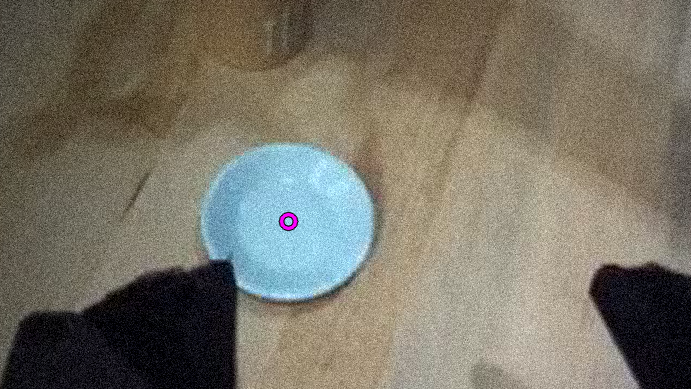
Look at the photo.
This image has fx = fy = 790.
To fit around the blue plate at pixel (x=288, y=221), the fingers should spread 7.9 centimetres.
